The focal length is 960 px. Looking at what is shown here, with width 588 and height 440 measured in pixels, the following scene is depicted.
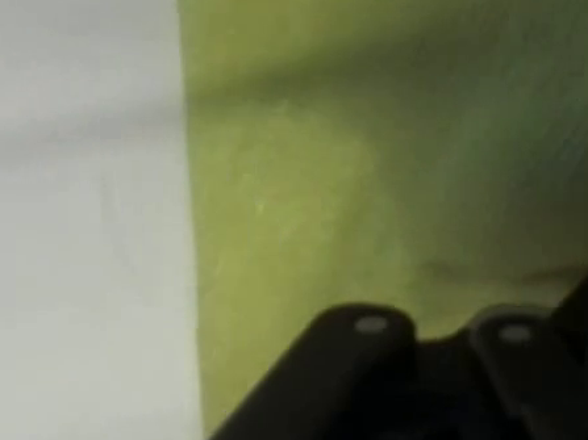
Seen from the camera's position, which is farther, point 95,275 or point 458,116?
point 95,275

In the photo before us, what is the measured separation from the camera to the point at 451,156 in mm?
207

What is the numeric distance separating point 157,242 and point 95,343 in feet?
0.098

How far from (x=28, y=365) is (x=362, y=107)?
103 mm

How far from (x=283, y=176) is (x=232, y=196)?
0.045ft

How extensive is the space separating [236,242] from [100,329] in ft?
0.129

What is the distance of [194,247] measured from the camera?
0.238 m

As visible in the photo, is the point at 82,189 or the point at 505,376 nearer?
the point at 505,376

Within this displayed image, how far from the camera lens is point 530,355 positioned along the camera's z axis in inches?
4.56

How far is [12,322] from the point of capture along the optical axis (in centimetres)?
24.6

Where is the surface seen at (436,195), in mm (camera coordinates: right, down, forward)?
(31, -5, 209)

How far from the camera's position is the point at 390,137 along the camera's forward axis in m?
0.213

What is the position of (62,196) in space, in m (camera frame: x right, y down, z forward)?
(-0.051, -0.006, 0.235)

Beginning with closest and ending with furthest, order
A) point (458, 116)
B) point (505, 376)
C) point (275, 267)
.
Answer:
point (505, 376), point (458, 116), point (275, 267)

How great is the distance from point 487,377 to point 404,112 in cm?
10.5

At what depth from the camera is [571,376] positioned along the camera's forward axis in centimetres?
10.9

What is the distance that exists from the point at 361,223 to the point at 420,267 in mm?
17

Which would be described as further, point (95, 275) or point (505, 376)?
point (95, 275)

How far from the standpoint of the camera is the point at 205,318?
9.55 inches

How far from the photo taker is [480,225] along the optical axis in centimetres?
20.5

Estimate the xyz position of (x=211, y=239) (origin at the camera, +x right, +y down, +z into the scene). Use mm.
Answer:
(-18, 4, 235)

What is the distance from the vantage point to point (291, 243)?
0.228m

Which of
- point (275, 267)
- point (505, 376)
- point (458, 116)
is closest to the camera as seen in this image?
point (505, 376)
